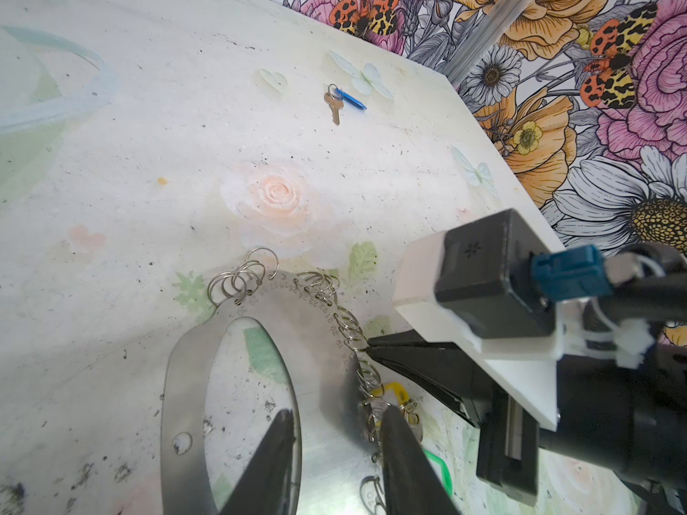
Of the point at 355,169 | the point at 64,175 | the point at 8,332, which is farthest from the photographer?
the point at 355,169

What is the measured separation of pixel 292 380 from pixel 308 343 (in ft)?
0.085

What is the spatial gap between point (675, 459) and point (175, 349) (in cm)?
22.9

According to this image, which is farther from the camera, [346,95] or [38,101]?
[346,95]

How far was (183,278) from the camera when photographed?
0.618 feet

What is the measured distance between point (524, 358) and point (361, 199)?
0.239 meters

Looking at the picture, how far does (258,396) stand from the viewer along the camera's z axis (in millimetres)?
180

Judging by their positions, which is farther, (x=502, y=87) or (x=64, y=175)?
(x=502, y=87)

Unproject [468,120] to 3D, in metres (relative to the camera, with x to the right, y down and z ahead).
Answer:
(0.265, -0.273, 0.650)

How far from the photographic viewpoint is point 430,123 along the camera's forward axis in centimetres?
52.9

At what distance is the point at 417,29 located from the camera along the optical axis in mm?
636

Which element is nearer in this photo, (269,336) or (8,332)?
(8,332)

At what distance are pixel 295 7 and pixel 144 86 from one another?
37.3 centimetres

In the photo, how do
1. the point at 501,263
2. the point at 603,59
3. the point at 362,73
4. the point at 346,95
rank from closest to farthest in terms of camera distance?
the point at 501,263, the point at 346,95, the point at 362,73, the point at 603,59

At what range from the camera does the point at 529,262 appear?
0.320ft

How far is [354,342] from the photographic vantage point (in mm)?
231

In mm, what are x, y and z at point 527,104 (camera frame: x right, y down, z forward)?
(407, -316, 677)

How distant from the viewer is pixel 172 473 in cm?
14.5

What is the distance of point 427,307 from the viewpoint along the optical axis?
4.30 inches

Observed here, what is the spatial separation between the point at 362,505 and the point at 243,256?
0.535 feet

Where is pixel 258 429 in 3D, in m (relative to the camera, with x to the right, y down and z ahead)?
(-0.047, 0.090, 0.172)

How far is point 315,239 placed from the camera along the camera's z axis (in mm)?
261

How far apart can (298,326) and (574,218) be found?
2.219ft
